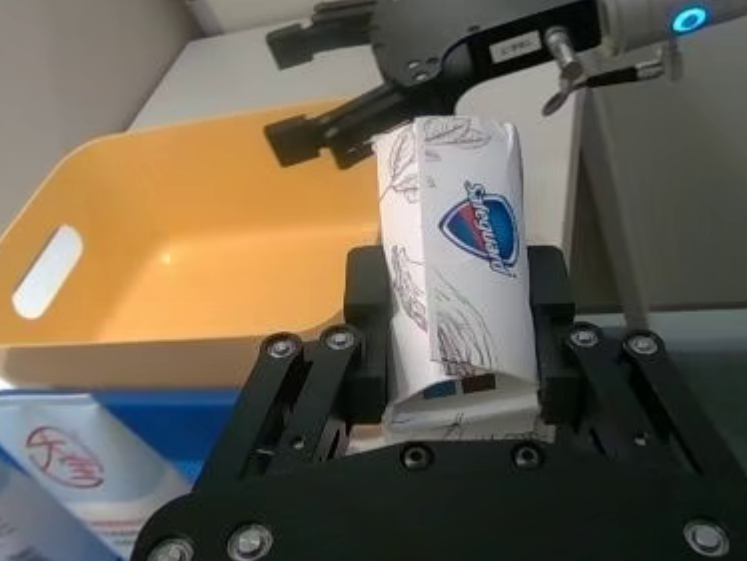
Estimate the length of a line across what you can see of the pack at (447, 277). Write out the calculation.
Actual size ≈ 2.7 cm
Opposite edges: (391, 280), (526, 275)
Size in the image = √((526 - 391)² + (280 - 275)²) = 135 px
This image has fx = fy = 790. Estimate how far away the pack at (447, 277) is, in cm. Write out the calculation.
Distance = focal length × actual size / size in the image = 790 × 2.7 / 135 = 15.8 cm
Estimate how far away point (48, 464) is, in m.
0.351
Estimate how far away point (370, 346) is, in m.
0.152
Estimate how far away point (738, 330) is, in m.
1.278
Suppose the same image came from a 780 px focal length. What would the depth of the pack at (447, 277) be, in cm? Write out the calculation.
Distance = focal length × actual size / size in the image = 780 × 2.7 / 135 = 15.6 cm
